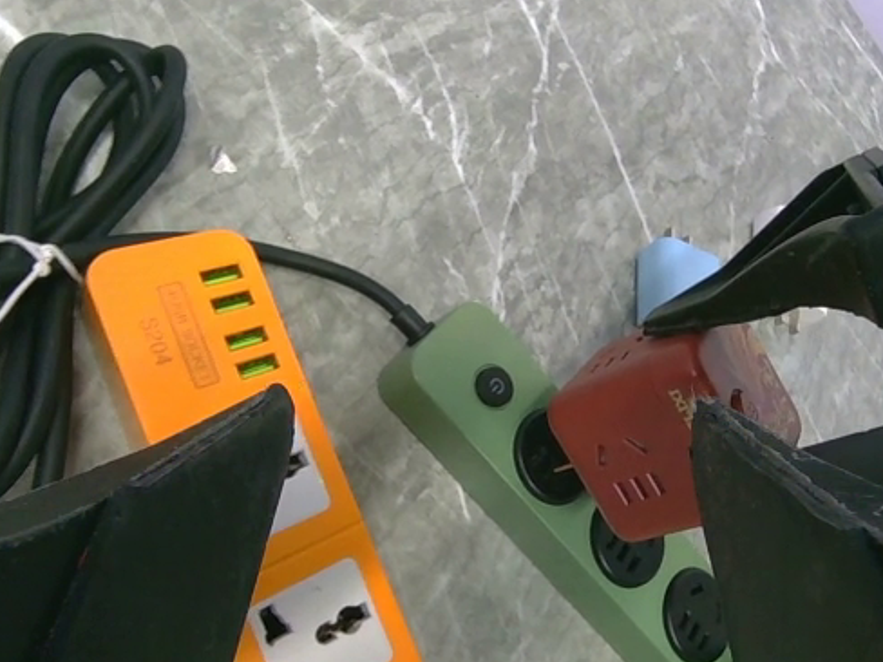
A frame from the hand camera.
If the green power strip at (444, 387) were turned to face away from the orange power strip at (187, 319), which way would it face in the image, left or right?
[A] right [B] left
[A] right

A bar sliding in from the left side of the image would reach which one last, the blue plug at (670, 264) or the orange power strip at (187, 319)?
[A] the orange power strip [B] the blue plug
[B] the blue plug

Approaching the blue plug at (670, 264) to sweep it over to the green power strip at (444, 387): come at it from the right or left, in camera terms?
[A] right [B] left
[A] right

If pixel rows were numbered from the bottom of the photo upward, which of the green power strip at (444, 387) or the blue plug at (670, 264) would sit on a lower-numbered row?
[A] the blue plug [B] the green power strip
[B] the green power strip

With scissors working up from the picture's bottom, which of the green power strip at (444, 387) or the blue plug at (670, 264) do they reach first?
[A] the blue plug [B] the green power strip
[B] the green power strip

